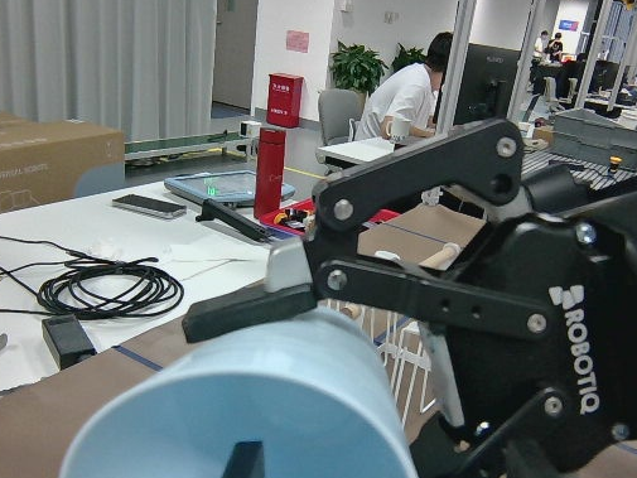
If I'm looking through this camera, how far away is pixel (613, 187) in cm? Approximately 19.1 centimeters.
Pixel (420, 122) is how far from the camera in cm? Approximately 271.1 centimeters.
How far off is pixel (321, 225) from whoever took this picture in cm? Approximately 16.2 centimeters.
